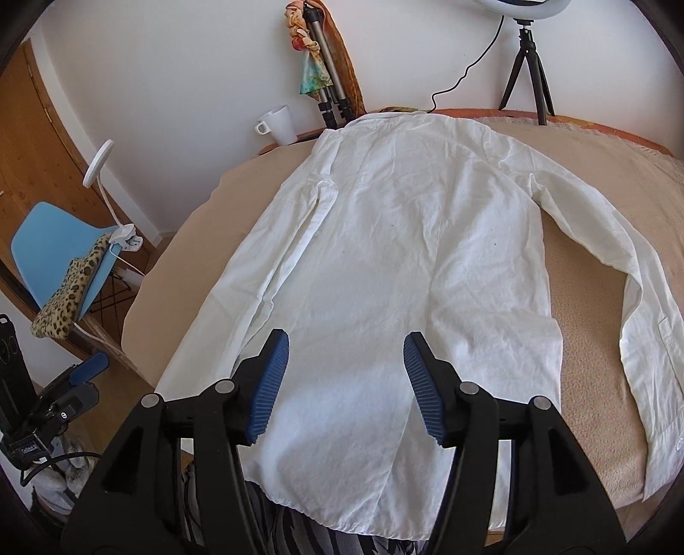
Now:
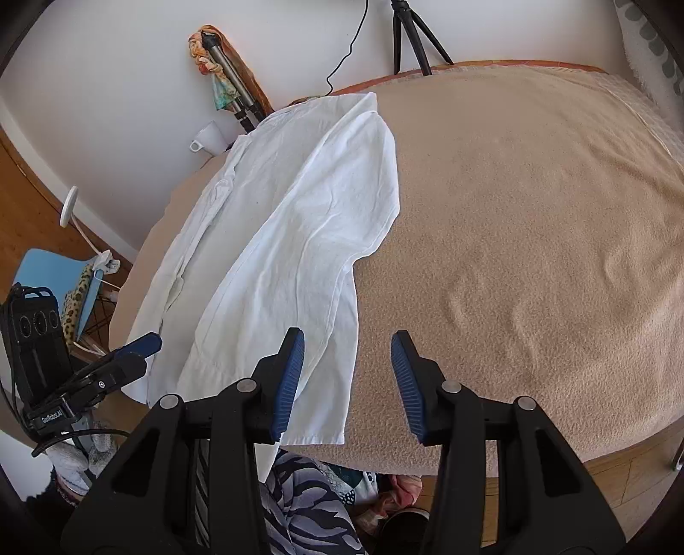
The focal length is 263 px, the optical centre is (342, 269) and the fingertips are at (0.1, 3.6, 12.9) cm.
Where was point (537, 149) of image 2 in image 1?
[652, 242]
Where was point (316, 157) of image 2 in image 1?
[465, 185]
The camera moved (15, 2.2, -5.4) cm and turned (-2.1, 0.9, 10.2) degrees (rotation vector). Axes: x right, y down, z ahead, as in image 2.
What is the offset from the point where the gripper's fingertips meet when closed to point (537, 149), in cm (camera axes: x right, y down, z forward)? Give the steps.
In image 1: (652, 242)
Lens distortion: too large to triangulate
Depth ≈ 18.5 cm
Right of the camera ≈ 19.1 cm
Down from the camera ≈ -11.8 cm
From the fingertips = (right, down, depth) - fingertips = (19.1, -11.8, 18.5) - (0.1, 3.6, 12.9) = (19.0, -15.4, 5.6) cm
Between the fingers? no
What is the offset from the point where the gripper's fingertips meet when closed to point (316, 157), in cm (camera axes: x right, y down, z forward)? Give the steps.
In image 1: (465, 185)
Lens distortion: too large to triangulate
Depth ≈ 29.1 cm
Right of the camera ≈ -3.2 cm
Down from the camera ≈ -13.3 cm
From the fingertips = (right, down, depth) - fingertips = (-3.2, -13.3, 29.1) - (0.1, 3.6, 12.9) = (-3.3, -16.9, 16.2) cm
Between the fingers? no
